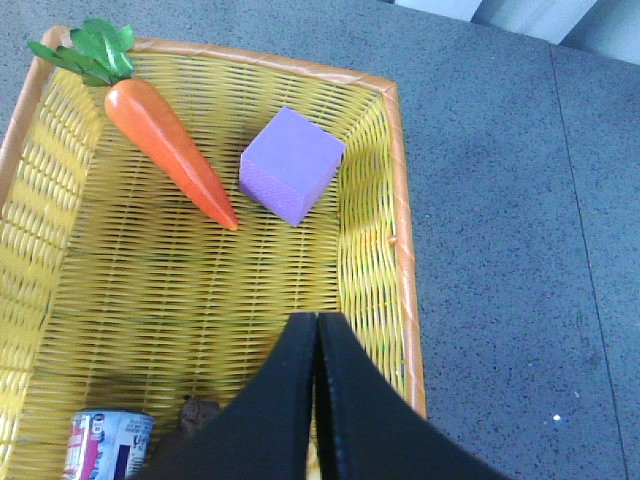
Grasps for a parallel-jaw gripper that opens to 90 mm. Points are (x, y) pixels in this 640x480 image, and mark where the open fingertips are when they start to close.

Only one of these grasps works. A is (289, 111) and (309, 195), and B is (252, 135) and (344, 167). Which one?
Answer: B

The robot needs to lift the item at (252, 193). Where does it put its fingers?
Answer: [[247, 140], [332, 200]]

